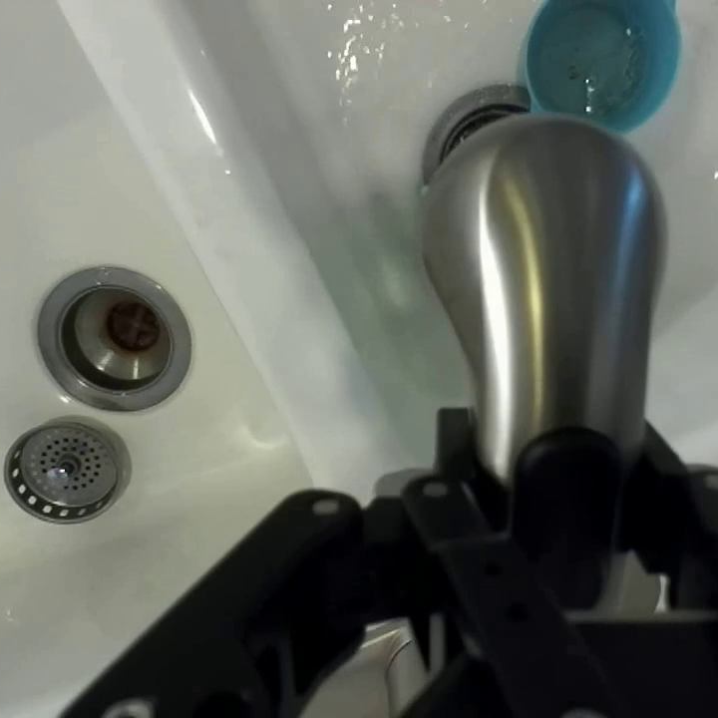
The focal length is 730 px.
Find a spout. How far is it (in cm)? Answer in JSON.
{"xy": [543, 278], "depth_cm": 13.7}
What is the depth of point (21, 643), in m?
0.49
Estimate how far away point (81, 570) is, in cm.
55.5
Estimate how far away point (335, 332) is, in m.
0.39
